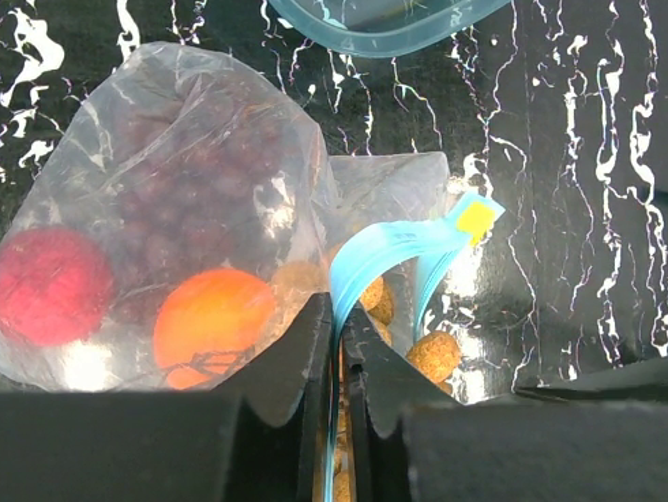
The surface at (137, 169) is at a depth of 339 millimetres.
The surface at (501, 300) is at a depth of 437 millimetres.
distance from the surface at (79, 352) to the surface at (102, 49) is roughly 190 millimetres
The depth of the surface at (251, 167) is 351 millimetres.
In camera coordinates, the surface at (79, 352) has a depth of 329 millimetres.
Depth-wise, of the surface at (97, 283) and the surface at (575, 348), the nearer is the surface at (97, 283).
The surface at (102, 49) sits 334 millimetres from the camera.
